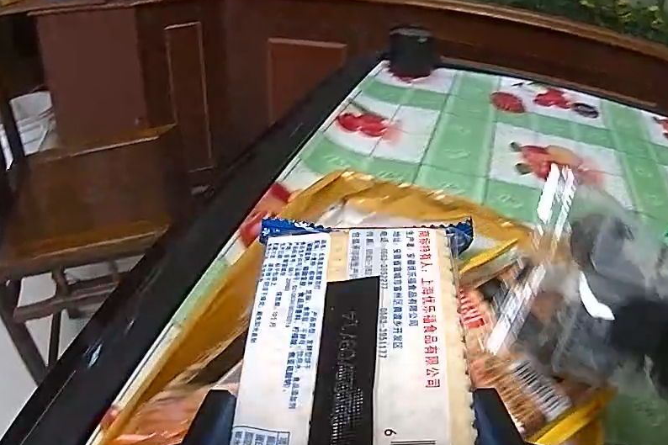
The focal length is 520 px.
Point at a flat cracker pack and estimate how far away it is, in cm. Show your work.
Position in the image: (360, 388)
Opposite edges: (236, 409), (472, 418)
Span in pixels = √((472 - 236)² + (418 - 409)²) = 236 px
Real span ≈ 5.1 cm
Depth = focal length · real span / span in pixels = 520 · 5.1 / 236 = 11.2 cm
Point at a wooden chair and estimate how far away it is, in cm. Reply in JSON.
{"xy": [40, 186], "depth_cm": 89.1}
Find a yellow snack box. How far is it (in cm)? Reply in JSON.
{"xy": [377, 207], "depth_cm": 33.8}
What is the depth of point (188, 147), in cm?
150.3
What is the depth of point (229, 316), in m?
0.250
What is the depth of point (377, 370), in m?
0.114
